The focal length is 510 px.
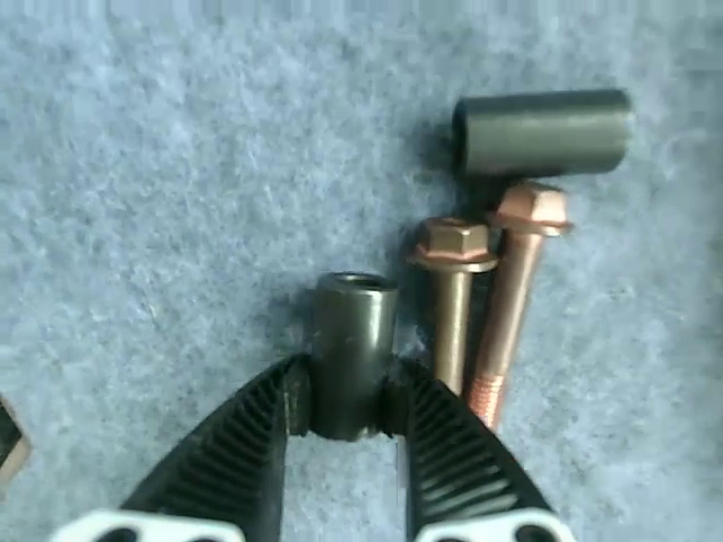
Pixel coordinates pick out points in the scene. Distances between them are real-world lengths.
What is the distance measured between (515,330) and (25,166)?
120mm

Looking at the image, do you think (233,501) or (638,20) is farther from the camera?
(638,20)

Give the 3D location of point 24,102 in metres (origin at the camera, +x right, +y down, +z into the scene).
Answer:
(-0.078, -0.038, 0.114)

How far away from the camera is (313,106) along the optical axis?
11.5cm

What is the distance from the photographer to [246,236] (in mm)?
122

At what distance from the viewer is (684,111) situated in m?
0.117

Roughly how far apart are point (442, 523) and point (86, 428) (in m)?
0.104

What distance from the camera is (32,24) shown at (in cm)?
11.0

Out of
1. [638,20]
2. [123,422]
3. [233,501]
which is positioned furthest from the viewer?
[123,422]

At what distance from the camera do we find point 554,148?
0.105 meters

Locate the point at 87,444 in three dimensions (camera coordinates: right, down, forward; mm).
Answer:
(-76, 46, 135)

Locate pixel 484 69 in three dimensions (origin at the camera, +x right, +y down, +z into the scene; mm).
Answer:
(24, -45, 114)

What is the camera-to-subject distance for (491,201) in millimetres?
121

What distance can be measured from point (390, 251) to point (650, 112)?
6.7cm

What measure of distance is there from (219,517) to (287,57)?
0.092 meters

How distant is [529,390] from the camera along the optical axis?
0.134m

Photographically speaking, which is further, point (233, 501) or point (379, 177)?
point (379, 177)

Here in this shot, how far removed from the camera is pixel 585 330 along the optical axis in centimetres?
13.0

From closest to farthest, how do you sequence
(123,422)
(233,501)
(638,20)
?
(233,501), (638,20), (123,422)

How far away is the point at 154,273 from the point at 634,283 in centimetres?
11.8

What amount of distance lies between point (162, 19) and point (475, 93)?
0.070 m

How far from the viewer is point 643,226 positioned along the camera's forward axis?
0.406 feet

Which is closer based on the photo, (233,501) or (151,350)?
(233,501)
